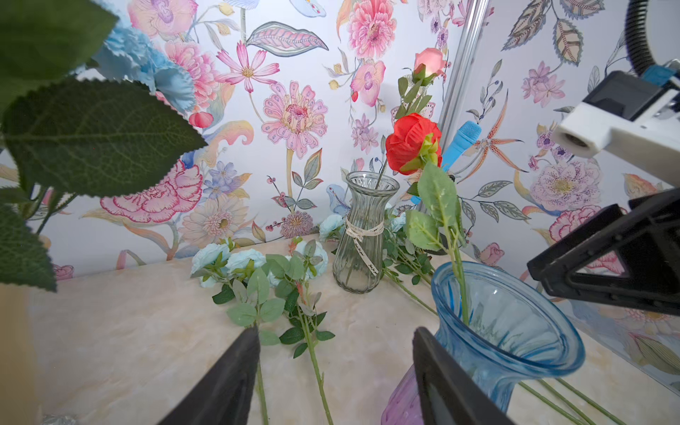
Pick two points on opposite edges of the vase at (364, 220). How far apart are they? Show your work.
Actual size ~ 22.2 cm
Edges: (350, 291), (375, 173)
Size in pixels = sqrt((375 - 350)**2 + (291 - 173)**2) = 121 px
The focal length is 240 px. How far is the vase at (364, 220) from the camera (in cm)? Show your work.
Depth = focal length * actual size / size in pixels = 240 * 22.2 / 121 = 44.0 cm
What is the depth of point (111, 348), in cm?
33.2
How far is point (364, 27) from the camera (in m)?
0.523
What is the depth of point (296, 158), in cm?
56.0
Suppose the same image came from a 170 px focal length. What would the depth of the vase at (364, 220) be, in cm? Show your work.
Depth = focal length * actual size / size in pixels = 170 * 22.2 / 121 = 31.2 cm
